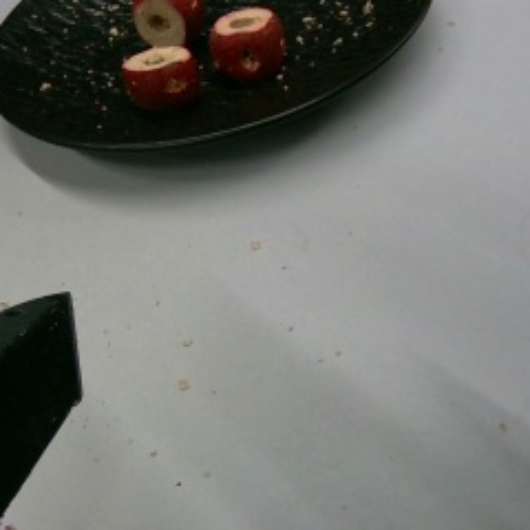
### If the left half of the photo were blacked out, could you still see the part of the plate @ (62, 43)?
no

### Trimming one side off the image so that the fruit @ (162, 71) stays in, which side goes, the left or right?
right

